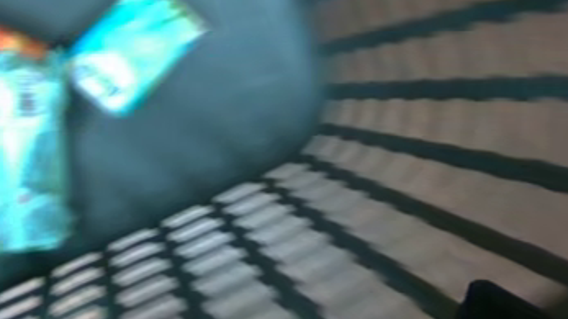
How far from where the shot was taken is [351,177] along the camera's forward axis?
30.3cm

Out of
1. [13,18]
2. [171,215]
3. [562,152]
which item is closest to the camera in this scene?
[562,152]

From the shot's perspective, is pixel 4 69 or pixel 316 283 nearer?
pixel 316 283

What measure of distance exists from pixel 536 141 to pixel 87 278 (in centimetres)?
23.6

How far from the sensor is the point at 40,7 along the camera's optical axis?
1.020 feet

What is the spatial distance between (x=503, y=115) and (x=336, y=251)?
0.093 m

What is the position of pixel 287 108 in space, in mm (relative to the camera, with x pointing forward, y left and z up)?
(371, -1, 36)

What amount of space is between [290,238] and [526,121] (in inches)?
4.58

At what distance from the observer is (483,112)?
249 mm

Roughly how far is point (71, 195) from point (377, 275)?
8.15 inches

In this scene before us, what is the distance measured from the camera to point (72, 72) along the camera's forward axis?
303mm

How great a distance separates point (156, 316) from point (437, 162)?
0.494 ft

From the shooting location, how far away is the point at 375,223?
0.257 metres

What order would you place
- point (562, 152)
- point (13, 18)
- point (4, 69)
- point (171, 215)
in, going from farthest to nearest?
point (171, 215) > point (13, 18) > point (4, 69) > point (562, 152)

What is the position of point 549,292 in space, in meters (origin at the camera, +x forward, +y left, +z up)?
(0.187, -0.084, -0.042)

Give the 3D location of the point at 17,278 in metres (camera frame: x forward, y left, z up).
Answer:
(0.322, 0.168, -0.076)

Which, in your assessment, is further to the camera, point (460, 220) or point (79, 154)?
point (79, 154)

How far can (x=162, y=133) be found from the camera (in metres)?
0.347

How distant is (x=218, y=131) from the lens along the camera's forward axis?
358mm

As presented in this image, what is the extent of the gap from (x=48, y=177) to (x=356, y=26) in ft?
0.659

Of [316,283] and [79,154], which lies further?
[79,154]

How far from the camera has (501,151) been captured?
24.0 centimetres

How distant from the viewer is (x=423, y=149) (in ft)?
0.920
